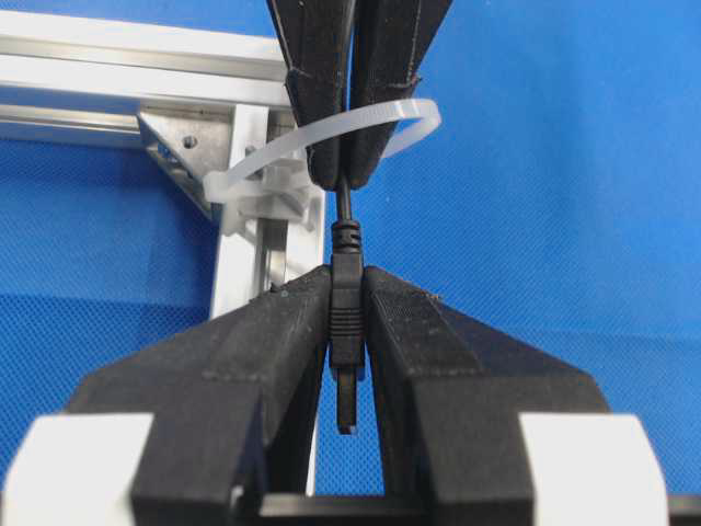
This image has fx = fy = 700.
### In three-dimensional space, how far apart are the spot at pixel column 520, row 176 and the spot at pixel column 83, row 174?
15 cm

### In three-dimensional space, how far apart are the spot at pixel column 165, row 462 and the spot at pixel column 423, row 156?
20 cm

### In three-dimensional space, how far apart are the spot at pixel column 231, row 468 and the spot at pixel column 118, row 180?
18 cm

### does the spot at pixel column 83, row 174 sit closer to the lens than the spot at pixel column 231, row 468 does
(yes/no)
No

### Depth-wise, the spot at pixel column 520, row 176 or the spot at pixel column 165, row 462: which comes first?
The spot at pixel column 165, row 462

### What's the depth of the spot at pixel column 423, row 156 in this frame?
25 cm

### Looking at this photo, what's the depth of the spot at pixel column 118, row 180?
23 cm

